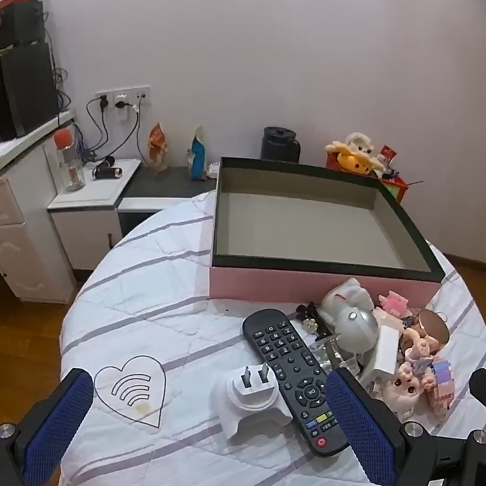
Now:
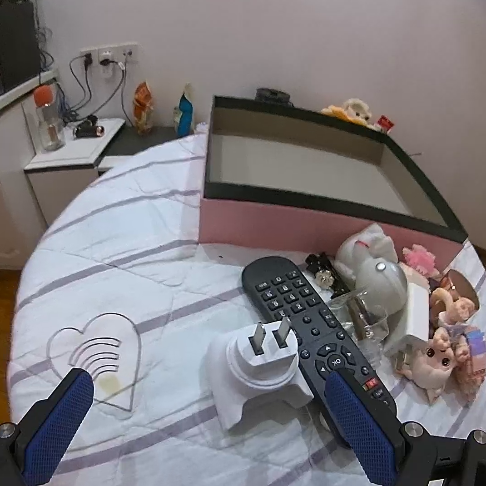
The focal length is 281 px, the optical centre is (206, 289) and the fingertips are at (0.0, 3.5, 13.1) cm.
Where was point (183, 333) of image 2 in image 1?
[197, 372]
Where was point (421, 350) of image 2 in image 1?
[390, 381]
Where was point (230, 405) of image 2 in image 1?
[229, 423]
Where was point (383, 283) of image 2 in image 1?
[354, 329]
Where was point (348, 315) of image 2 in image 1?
[325, 355]
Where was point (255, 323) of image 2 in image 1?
[246, 364]
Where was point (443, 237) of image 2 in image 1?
[421, 280]
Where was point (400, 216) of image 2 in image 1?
[377, 269]
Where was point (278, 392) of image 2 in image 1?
[265, 413]
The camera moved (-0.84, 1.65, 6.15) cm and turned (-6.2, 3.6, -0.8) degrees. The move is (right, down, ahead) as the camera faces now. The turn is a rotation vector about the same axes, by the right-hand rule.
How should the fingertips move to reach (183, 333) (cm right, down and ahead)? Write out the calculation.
Same point in image 1: (197, 372)
Lens distortion: small
With the camera's turn undone = (197, 372) rotated by (6.2, -3.6, 0.8) degrees = (179, 340)
Shift in y = 340 - 333 = 7 px, too small to triangulate
Estimated depth: about 18.1 cm
Right of the camera = (x - centre x) * depth / focal length = (183 - 206) * 18.1 / 281 = -1.5 cm
Down from the camera = (y - centre y) * depth / focal length = (333 - 289) * 18.1 / 281 = 2.8 cm
From the fingertips = (right, down, depth) - fingertips = (-1.5, 2.8, 18.1) - (0.0, 3.5, 13.1) = (-1.5, -0.7, 5.0) cm
Between the fingers? no
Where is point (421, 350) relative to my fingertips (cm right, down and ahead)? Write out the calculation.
Same point in image 1: (390, 381)
Lens distortion: too large to triangulate
Estimated depth: about 16.2 cm
Right of the camera: about 16.2 cm
Down from the camera: about 4.6 cm
From the fingertips = (right, down, depth) - fingertips = (16.2, 4.6, 16.2) - (0.0, 3.5, 13.1) = (16.2, 1.1, 3.1) cm
Between the fingers? no
